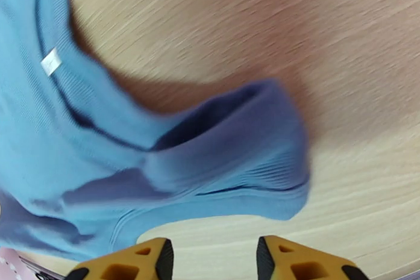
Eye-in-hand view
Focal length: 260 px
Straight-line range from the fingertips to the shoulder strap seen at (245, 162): 41 millimetres.
